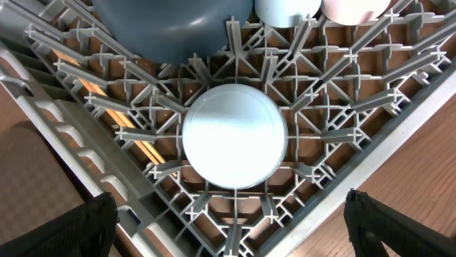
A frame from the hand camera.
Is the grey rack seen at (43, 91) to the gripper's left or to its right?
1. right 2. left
2.

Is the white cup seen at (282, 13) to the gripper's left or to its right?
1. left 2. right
2.

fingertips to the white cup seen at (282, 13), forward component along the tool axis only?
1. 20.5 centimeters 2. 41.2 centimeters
1.

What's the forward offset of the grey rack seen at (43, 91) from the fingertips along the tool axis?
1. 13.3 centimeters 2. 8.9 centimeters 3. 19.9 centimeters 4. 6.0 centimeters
3.

